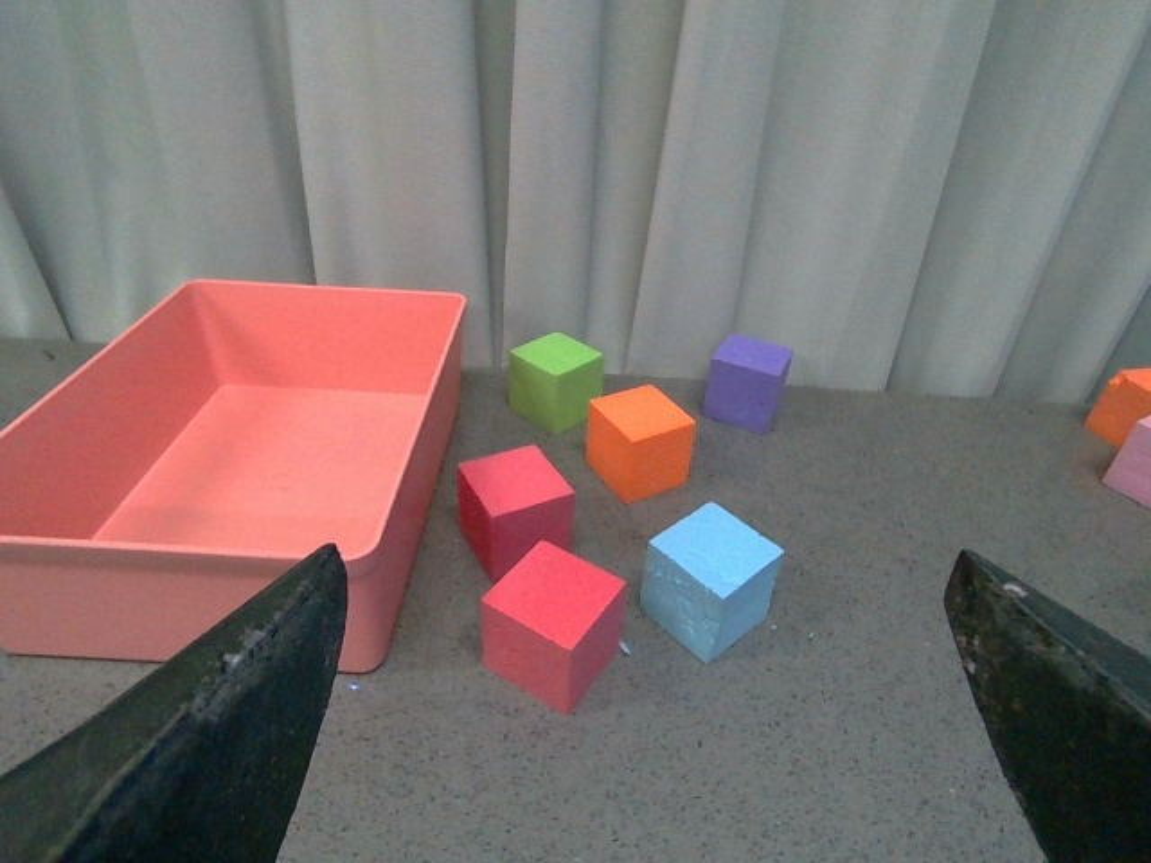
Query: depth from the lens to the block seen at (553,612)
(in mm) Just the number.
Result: 385
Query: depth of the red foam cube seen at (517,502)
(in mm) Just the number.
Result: 456
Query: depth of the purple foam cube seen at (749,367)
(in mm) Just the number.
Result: 631
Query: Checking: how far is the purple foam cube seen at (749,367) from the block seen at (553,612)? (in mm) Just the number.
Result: 335
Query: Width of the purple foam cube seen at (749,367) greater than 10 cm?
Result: No.
